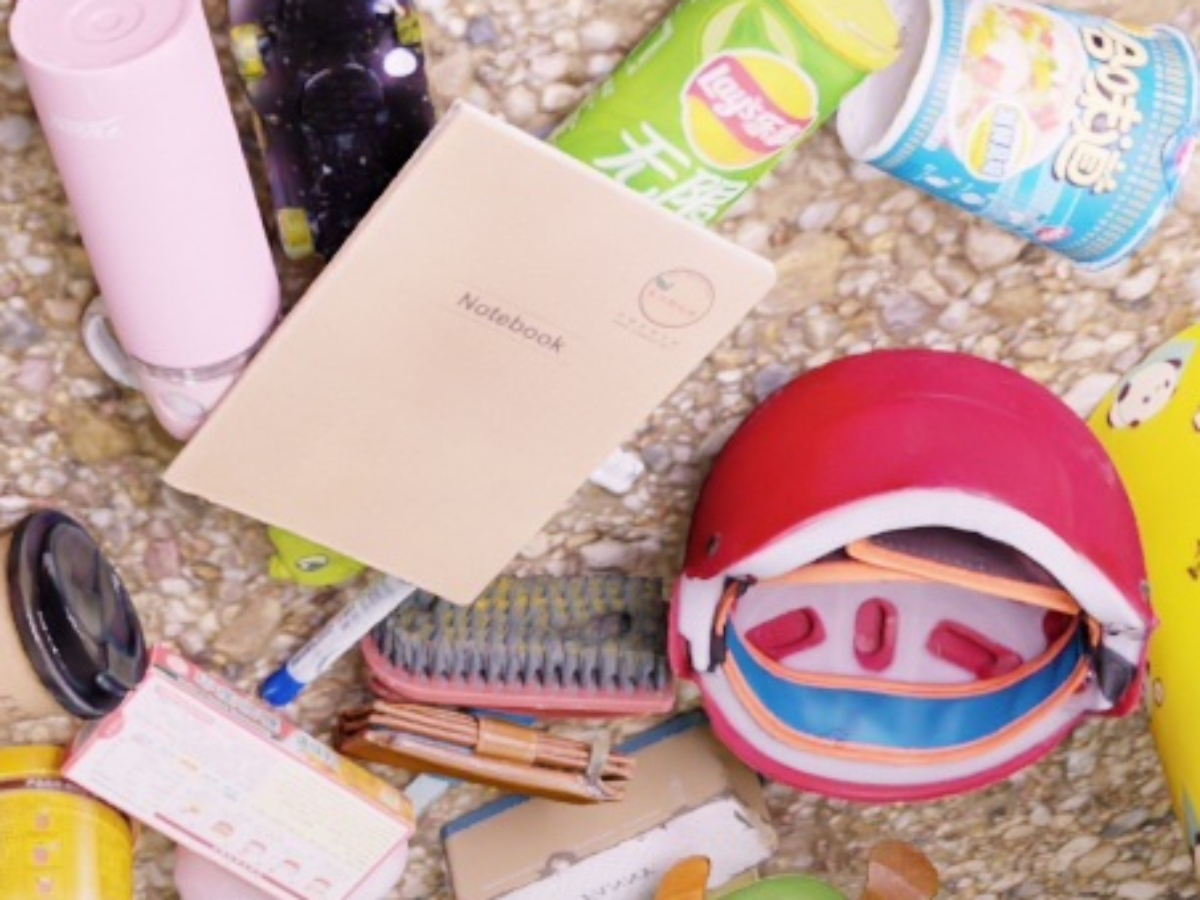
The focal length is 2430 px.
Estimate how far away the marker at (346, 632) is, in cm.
111.7
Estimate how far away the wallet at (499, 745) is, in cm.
116.4
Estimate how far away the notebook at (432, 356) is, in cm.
92.9
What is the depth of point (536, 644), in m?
1.104
